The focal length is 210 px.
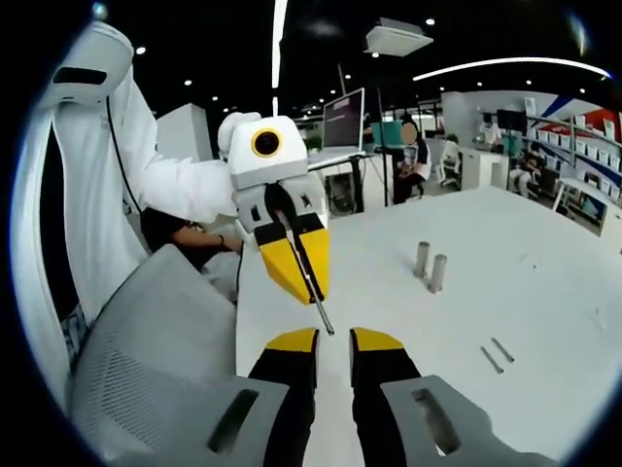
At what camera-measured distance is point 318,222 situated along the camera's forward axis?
0.15 metres

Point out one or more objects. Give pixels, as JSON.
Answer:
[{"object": "cotter pin", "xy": [325, 318]}]

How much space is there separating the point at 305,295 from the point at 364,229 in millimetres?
454

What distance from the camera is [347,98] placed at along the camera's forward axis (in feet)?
2.27

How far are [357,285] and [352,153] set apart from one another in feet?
1.64

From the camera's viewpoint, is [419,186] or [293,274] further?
[419,186]

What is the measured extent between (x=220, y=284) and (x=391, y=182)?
2088 millimetres

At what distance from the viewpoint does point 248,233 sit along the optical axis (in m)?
0.15

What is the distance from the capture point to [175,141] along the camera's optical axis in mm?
3239

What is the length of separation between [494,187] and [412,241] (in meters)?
0.81

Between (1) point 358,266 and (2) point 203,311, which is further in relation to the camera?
(1) point 358,266

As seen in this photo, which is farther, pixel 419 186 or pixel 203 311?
pixel 419 186

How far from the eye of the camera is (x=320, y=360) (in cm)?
23.1

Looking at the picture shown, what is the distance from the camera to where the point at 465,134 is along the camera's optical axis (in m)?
3.82

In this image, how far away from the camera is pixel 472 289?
0.28 m

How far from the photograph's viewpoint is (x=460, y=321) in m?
0.24

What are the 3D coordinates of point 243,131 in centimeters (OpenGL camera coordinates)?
(-7.0, 9.2, -15.2)

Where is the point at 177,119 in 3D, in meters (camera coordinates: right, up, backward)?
(-3.177, 2.565, -3.056)
